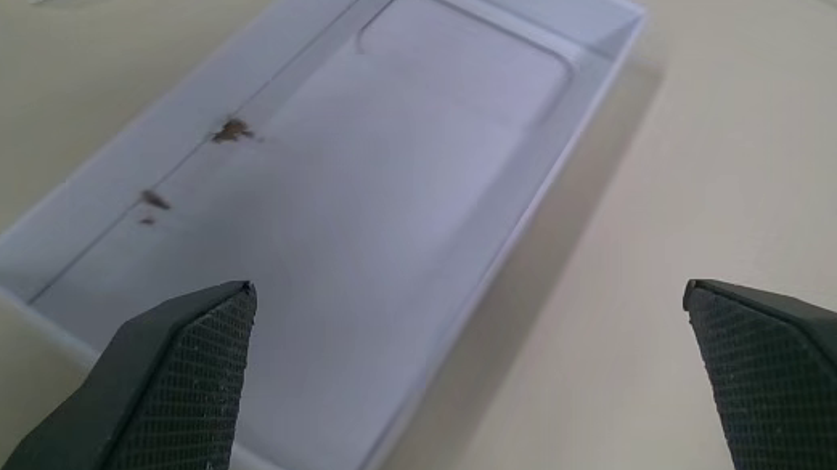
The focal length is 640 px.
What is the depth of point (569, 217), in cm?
20.1
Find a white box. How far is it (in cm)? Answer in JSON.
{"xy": [416, 92], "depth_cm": 22.3}
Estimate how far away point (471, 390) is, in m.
0.166
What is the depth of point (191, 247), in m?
0.183
